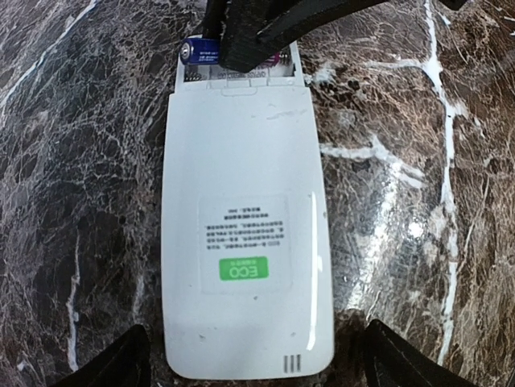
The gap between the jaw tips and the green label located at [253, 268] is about thirty-three millimetres.
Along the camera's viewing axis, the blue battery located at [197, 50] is eighty-six millimetres out.
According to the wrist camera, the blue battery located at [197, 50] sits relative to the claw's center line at ninety-eight millimetres up.
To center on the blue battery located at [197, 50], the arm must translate left.
